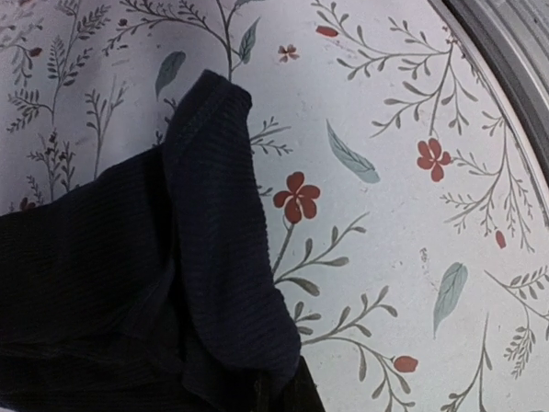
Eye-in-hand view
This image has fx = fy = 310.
[request] How much do the fingers need to go left or right to get in line with the cloth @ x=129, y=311, in m? No need to be exact.
[reply] left: 0.04
[request] What's the depth to the cloth, in m? No need to be exact. Digits only.
[reply] 0.08
